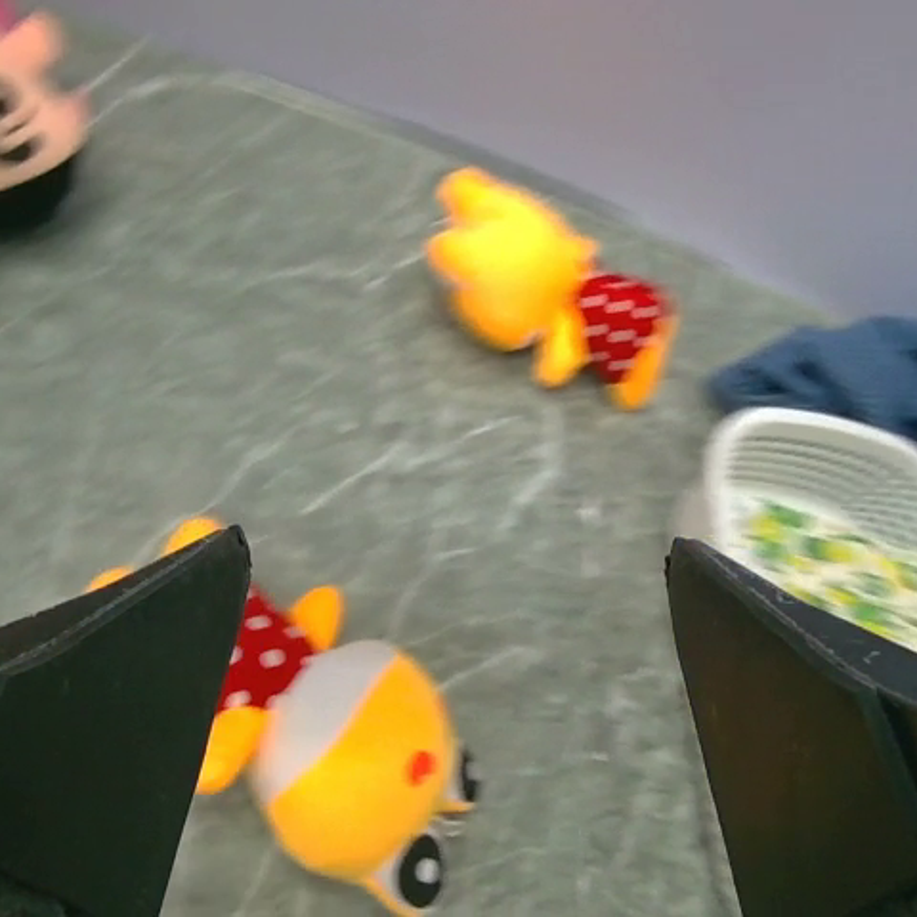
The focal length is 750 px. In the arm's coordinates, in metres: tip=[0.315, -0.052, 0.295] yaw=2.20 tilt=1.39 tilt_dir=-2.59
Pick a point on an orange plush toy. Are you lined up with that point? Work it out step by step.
Orange plush toy: pixel (342, 734)
Spot straight below the gripper: (281, 715)
Gap right in the picture ≈ 0.026 m
Gap up in the picture ≈ -0.007 m
Picture right, in the arm's axes = (cos(yaw), sin(yaw)) = (cos(2.20), sin(2.20)) = (-0.589, 0.808)
Picture up, in the arm's axes = (-sin(yaw), cos(yaw)) = (-0.808, -0.589)
Move = gap right × picture right + gap up × picture up = 0.026 × (-0.589, 0.808) + (-0.007) × (-0.808, -0.589) = (-0.010, 0.025) m
Target = tip + move = (0.315, -0.052) + (-0.010, 0.025) = (0.305, -0.027) m
Distance to move = √((-0.010)² + 0.025²) = 0.027 m
Lined up (within 0.02 m)? 0.027 ≥ 0.02, so no
